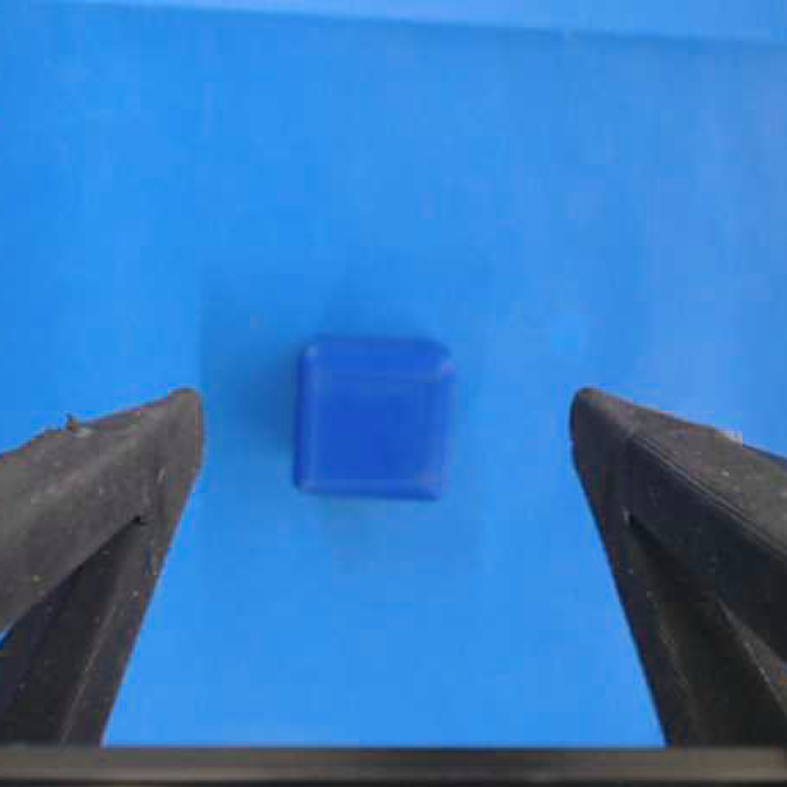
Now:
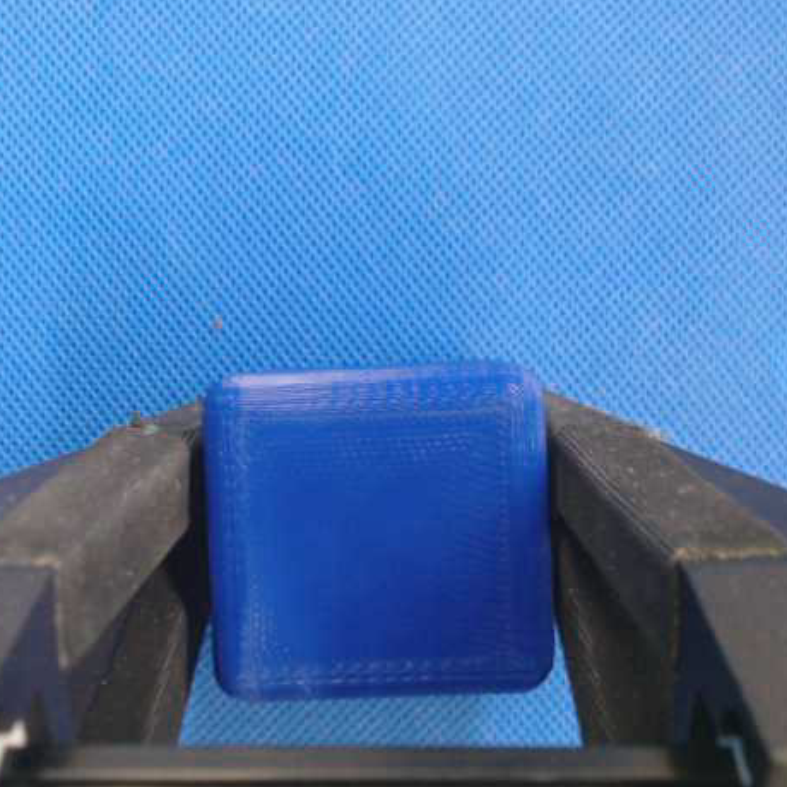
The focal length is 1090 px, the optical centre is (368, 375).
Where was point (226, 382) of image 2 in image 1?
moved
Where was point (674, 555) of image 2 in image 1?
on the gripper
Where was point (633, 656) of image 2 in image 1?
on the gripper
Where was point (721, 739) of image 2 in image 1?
on the gripper
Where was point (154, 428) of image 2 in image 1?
on the gripper
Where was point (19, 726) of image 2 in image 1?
on the gripper
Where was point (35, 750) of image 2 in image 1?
on the gripper
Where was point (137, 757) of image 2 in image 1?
on the gripper
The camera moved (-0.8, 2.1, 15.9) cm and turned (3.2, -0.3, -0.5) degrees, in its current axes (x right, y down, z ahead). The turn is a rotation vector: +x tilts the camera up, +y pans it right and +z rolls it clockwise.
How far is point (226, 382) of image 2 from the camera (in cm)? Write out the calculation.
Same point in image 1: it moved, so can't triangulate
Depth by eye ≈ 13.3 cm
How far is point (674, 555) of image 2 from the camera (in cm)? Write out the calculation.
Same point in image 1: it moves with the camera, so can't triangulate
Depth by eye ≈ 9.8 cm
